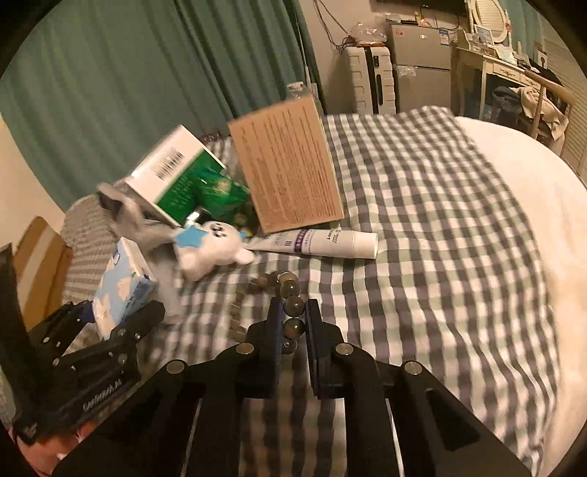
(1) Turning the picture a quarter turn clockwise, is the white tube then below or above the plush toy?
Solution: below
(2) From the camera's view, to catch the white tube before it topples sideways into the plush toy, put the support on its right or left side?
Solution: left
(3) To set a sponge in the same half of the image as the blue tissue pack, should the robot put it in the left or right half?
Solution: left
